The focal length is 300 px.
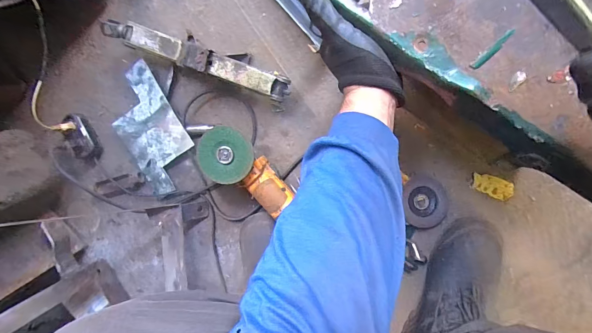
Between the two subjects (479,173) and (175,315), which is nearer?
(175,315)

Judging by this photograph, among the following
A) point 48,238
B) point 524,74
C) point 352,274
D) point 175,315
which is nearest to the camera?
point 352,274

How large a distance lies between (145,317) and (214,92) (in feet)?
1.525

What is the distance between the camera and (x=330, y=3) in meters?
0.315

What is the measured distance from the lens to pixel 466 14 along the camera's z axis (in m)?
0.303

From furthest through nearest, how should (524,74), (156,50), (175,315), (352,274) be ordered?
(156,50) → (524,74) → (175,315) → (352,274)

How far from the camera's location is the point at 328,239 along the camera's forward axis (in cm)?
23.3

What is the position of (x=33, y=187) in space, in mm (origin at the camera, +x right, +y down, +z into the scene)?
(-510, 41, 586)

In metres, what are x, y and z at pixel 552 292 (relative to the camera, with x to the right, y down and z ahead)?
(0.481, 0.235, 0.565)

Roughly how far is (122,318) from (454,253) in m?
0.499

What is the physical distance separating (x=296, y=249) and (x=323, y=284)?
3.2cm

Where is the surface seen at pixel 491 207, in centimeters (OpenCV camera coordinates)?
(36.0, 7.5, 55.5)

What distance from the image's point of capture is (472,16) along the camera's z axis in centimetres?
30.2

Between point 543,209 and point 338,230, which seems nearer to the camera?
point 338,230

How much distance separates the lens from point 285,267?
0.720 feet

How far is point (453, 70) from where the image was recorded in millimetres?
306

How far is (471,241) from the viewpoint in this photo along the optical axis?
1.677 feet

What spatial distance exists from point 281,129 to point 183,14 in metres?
0.295

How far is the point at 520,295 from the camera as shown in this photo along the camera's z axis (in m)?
0.567

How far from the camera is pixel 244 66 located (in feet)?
1.697

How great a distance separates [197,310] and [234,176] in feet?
0.876

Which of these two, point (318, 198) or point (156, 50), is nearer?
point (318, 198)

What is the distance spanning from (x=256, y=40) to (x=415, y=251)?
0.502 meters
